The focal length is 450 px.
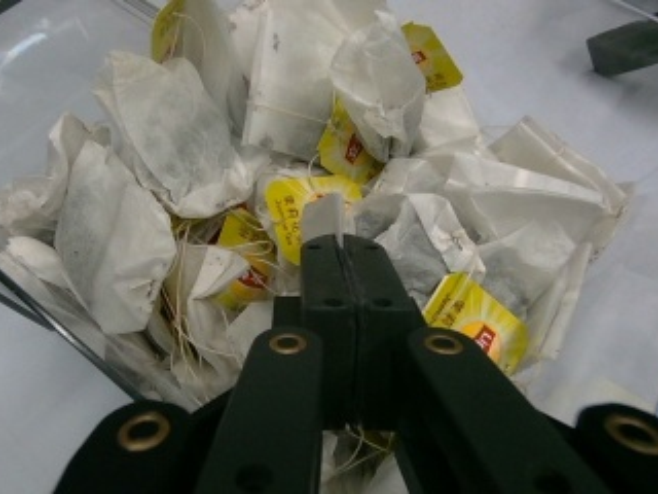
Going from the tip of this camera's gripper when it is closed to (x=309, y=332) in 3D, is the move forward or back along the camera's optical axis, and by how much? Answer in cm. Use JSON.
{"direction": "back", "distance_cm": 3.9}

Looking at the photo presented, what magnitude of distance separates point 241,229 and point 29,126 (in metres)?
0.141

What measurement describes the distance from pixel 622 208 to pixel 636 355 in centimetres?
8.1

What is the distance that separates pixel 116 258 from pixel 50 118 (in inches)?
5.32

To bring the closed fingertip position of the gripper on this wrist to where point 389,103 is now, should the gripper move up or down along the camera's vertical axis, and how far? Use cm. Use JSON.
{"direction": "up", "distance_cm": 4.8}

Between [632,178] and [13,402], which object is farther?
[632,178]

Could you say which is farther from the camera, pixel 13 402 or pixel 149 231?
pixel 13 402

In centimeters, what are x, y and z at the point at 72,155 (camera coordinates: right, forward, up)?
(-7.8, 13.0, 2.8)

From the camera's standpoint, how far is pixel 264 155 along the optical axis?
0.140 meters

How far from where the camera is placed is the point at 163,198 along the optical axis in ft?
0.412

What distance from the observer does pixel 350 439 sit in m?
0.112

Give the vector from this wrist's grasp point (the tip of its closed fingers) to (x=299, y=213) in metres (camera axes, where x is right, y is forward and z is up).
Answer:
(-0.010, 0.019, 0.018)

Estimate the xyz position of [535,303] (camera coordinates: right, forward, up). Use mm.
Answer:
(58, 130, -16)

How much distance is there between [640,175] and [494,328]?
16.1 cm

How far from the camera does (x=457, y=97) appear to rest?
160 millimetres

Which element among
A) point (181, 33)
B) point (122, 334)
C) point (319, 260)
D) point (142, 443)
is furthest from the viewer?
point (181, 33)

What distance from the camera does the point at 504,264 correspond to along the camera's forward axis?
0.127 m

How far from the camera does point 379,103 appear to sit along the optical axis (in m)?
0.127

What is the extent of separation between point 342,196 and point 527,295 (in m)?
0.060

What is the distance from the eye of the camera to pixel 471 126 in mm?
159

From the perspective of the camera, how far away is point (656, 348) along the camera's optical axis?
191 millimetres

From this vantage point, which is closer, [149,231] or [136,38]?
[149,231]

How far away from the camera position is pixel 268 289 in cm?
12.8

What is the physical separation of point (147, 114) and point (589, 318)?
187 mm

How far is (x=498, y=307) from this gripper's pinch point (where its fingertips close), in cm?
4.8

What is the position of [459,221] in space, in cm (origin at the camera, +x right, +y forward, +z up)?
(3.5, 12.3, 0.7)

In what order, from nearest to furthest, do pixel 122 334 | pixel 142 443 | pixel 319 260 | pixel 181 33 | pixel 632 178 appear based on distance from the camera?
pixel 142 443, pixel 319 260, pixel 122 334, pixel 181 33, pixel 632 178
